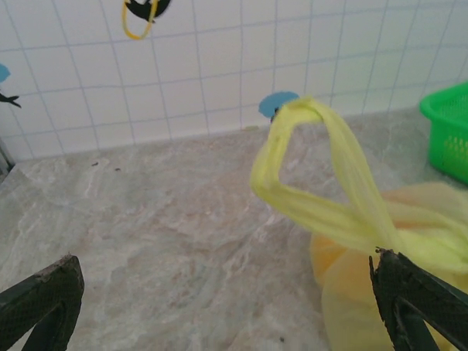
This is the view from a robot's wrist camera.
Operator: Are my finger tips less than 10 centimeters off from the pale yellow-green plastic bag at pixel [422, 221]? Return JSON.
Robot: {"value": false}
